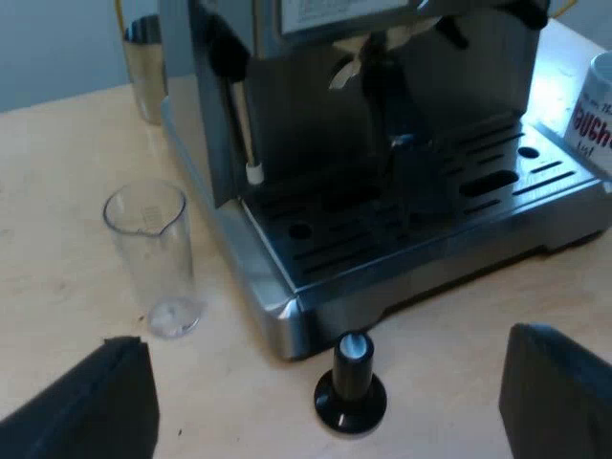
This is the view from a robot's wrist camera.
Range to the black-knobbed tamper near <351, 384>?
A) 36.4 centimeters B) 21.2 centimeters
A)
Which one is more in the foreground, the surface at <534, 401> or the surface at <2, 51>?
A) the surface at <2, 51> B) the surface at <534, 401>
B)
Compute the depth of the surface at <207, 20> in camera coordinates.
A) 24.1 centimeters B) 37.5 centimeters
B)
